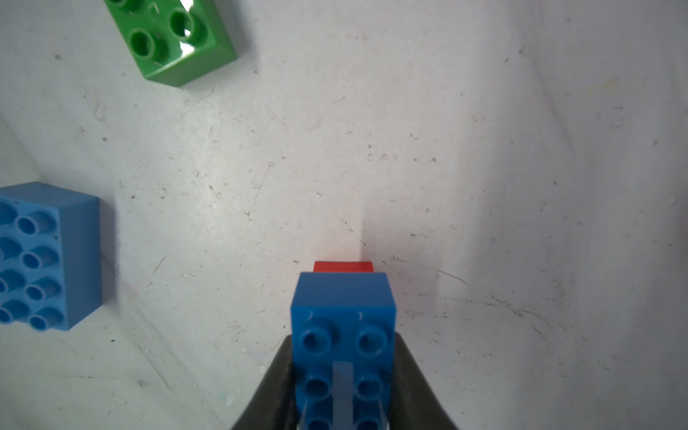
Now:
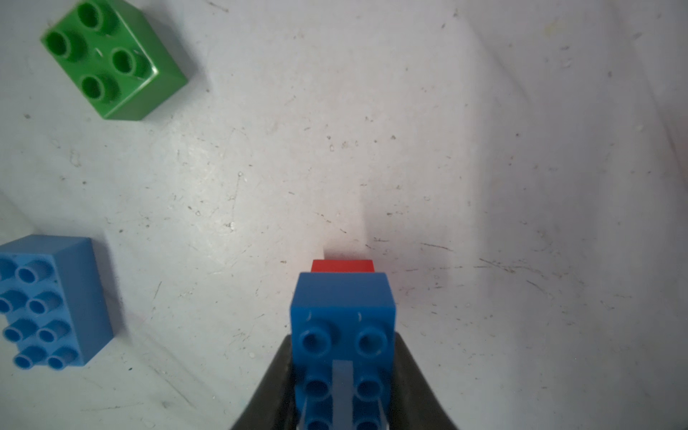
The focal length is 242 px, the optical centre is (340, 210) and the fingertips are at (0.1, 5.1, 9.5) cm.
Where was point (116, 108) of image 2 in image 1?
[160, 70]
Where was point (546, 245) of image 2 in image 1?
[558, 296]
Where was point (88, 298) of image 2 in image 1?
[85, 260]
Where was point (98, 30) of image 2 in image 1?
out of view
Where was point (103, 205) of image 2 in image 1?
[120, 166]
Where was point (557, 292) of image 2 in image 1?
[559, 343]
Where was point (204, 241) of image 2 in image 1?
[218, 225]
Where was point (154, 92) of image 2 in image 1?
[201, 61]
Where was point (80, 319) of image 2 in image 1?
[73, 281]
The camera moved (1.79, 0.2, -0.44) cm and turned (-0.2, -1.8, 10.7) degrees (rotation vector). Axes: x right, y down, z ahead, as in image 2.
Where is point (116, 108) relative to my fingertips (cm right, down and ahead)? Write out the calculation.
In image 1: (160, 70)
Lens distortion: small
Without the rotation = (160, 70) rotated by (0.2, 1.8, -10.7) degrees = (149, 107)
Disparity in x = 149 - 116 = 33 px
Pixels from centre = 149 - 340 = -191 px
Depth = (focal length · move right - pixels from centre · move ahead) / disparity = (242 · 1.79 - (-191) · (-0.44)) / 33 = (433.18 - 84.04) / 33 = 349.14 / 33 = 10.6 cm
Right of the camera ≈ -9.8 cm
Down from the camera ≈ -4.2 cm
Offset = (right, down, depth) - fingertips = (-9.8, -4.2, 10.6) - (0.1, 5.1, 9.5) = (-9.9, -9.3, 1.1) cm
Is that point where the fingertips would close? no
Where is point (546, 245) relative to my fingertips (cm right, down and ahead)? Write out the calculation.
In image 1: (558, 296)
Lens distortion: small
Without the rotation = (558, 296) rotated by (0.2, 1.8, -10.7) degrees = (585, 254)
Disparity in x = 585 - 546 = 39 px
Pixels from centre = 585 - 340 = 245 px
Depth = (focal length · move right - pixels from centre · move ahead) / disparity = (242 · 1.79 - 245 · (-0.44)) / 39 = (433.18 - (-107.8)) / 39 = 540.98 / 39 = 13.9 cm
Right of the camera = (x - centre x) · depth / focal length = (546 - 340) · 13.9 / 242 = 11.8 cm
Down from the camera = (y - centre y) · depth / focal length = (245 - 210) · 13.9 / 242 = 2.0 cm
Offset = (right, down, depth) - fingertips = (11.8, 2.0, 13.9) - (0.1, 5.1, 9.5) = (11.7, -3.1, 4.4) cm
Is that point where the fingertips would close? no
